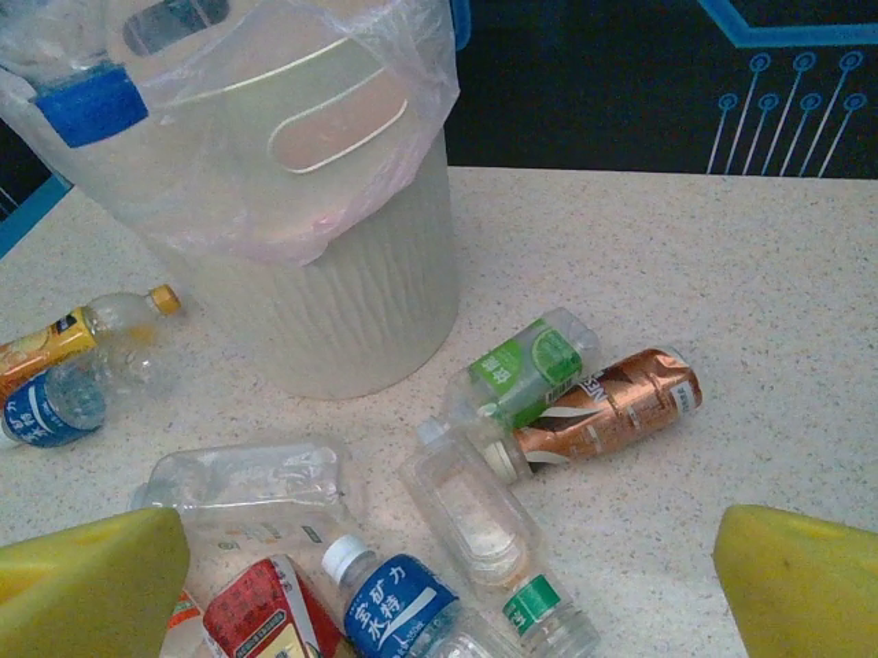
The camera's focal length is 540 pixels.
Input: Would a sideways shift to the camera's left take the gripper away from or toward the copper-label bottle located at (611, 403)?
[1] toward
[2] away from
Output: 2
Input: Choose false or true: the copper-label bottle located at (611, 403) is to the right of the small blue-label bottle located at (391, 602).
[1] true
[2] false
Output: 1
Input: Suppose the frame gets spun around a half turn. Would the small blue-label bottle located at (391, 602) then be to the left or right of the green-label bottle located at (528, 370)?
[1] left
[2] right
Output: 2
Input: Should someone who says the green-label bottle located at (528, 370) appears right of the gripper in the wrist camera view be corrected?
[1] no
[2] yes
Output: 1
